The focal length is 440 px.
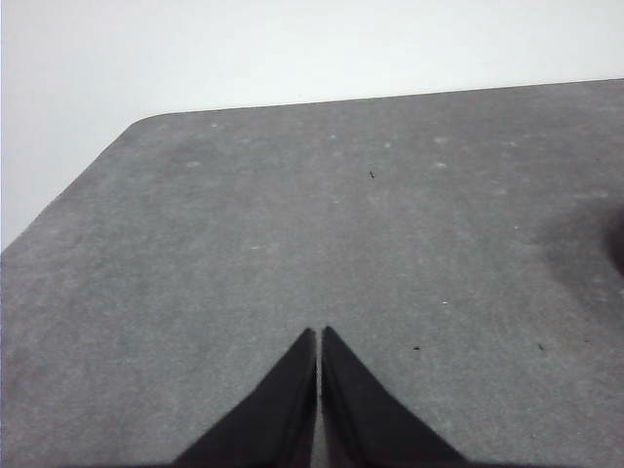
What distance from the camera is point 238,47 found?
0.652 meters

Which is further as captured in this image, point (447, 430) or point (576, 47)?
point (576, 47)

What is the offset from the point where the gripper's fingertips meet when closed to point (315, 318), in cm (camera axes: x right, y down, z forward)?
(-0.4, 2.8, 17.8)

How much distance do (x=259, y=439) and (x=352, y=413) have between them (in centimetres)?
1.7

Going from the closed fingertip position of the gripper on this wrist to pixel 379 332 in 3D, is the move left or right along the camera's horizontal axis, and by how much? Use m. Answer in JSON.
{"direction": "right", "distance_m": 0.038}

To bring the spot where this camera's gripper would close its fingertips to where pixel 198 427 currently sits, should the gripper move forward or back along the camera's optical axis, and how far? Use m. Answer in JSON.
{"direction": "forward", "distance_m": 0.115}

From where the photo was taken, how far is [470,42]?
0.661 m

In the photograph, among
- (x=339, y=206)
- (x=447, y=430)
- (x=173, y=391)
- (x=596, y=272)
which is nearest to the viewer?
(x=447, y=430)

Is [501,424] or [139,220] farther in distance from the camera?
[139,220]

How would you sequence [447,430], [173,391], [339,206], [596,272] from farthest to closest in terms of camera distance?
[339,206], [596,272], [173,391], [447,430]

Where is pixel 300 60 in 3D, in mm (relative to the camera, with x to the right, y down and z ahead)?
(-28, -261, 665)

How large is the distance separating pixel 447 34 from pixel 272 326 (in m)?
0.549

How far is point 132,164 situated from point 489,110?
48.1 centimetres

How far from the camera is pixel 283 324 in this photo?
298mm

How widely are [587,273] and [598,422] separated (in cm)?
12.7

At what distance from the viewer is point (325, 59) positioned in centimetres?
66.6

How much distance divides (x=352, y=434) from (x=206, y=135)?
0.599m

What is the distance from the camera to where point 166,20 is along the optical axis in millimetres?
630

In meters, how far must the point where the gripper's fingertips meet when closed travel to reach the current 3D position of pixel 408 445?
0.055

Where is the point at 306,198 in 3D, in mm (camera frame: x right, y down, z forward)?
(-13, -37, 445)

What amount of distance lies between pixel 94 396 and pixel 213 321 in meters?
0.082

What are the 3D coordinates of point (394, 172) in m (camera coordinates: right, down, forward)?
(0.081, -0.068, 0.480)

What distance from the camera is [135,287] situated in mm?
344

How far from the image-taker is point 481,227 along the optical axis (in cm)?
37.8

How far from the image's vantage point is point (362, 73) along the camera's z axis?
679 mm

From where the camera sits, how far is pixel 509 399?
239mm

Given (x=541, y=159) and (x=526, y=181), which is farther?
(x=541, y=159)
